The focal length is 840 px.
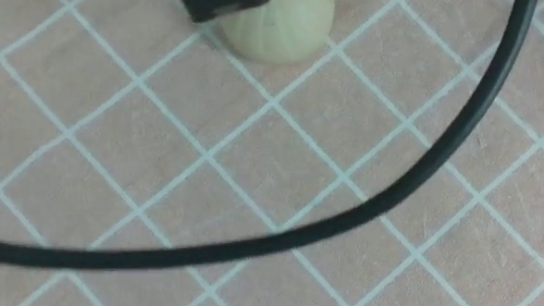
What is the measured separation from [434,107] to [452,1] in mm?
56

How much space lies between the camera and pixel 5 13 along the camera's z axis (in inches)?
16.23

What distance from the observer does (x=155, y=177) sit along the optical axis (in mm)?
386

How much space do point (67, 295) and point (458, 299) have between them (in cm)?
17.2

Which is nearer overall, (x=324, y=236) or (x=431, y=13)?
(x=324, y=236)

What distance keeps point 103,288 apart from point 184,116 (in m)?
0.087

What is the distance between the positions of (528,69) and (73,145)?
215mm

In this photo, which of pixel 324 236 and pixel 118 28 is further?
pixel 118 28

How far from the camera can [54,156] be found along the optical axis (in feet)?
1.278

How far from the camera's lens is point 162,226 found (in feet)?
1.244

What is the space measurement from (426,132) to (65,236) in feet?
0.558

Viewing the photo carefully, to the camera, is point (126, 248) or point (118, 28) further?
point (118, 28)

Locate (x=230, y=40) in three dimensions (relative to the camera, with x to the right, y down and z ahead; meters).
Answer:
(-0.019, -0.051, 0.391)

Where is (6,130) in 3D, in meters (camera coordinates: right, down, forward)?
(-0.121, -0.010, 0.394)

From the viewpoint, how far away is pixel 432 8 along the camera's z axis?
408 millimetres

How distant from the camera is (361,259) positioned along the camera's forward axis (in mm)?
373

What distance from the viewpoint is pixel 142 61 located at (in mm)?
403

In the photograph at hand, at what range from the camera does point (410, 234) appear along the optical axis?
1.230 ft

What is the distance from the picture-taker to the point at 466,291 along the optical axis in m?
0.367

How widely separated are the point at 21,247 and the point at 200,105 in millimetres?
101

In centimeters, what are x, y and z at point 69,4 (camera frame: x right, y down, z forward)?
(-9.5, -7.0, 41.3)
